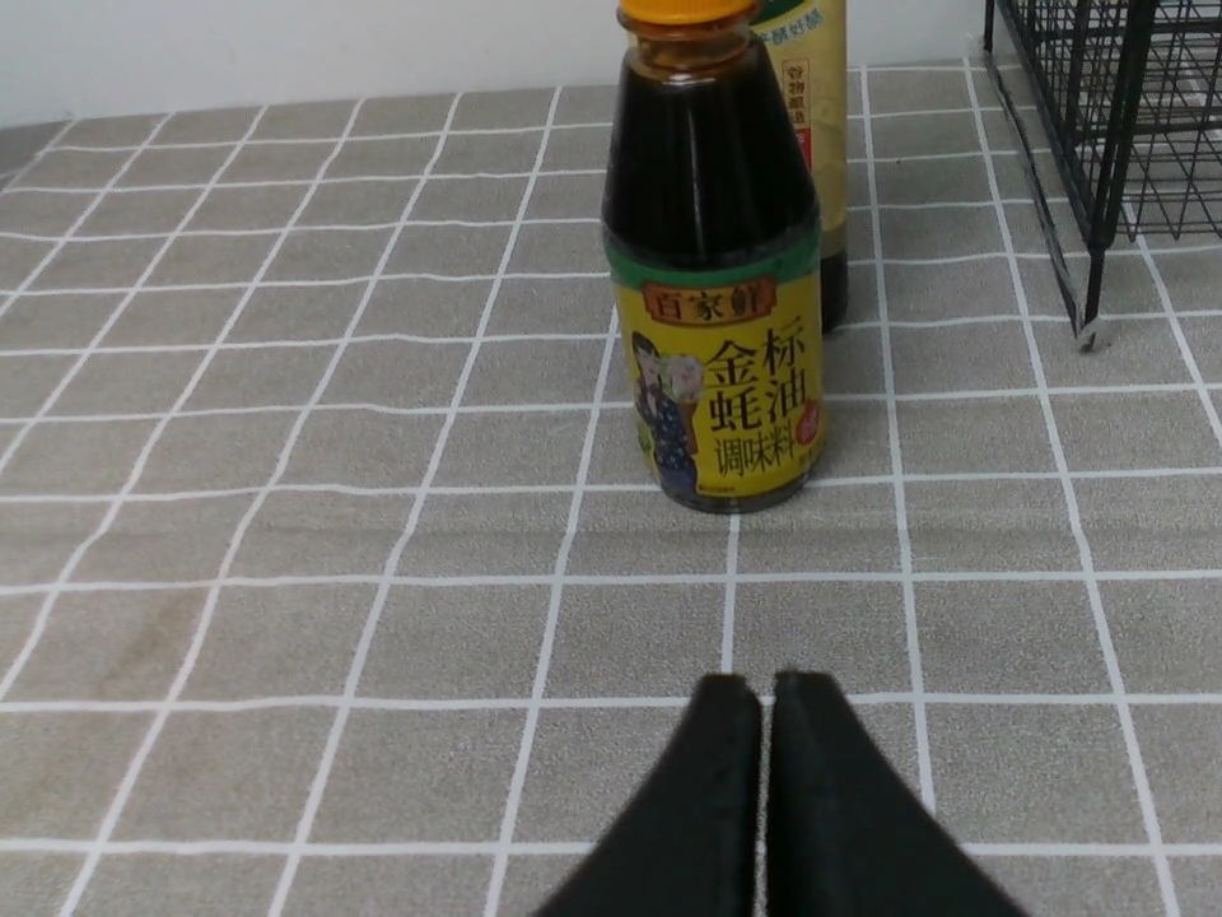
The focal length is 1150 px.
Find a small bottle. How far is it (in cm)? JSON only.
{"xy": [713, 231], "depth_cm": 26.5}
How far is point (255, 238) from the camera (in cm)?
45.9
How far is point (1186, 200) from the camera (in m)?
0.434
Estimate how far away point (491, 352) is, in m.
0.390
